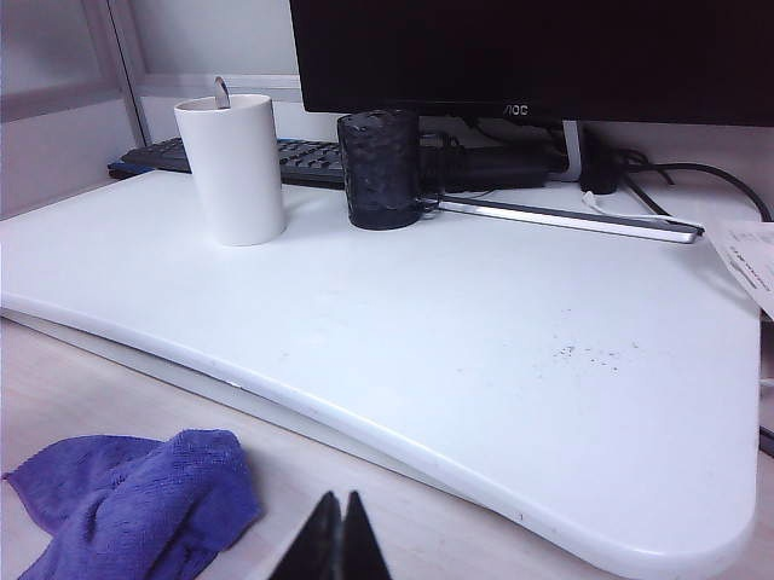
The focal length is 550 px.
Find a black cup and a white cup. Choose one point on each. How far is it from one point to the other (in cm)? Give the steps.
Black cup: pixel (377, 139), depth ≈ 48.0 cm
White cup: pixel (230, 144), depth ≈ 46.4 cm
Gap in the image plane ≈ 12.4 cm
Depth gap = 48.0 − 46.4 = 1.6 cm
Total distance = √(gap in the image plane² + depth gap²) = √(12.4² + 1.6²) = 12.5 cm
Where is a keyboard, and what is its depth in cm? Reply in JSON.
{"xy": [307, 162], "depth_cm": 65.3}
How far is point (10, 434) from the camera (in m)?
0.375
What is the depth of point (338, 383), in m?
0.317
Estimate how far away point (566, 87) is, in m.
0.495
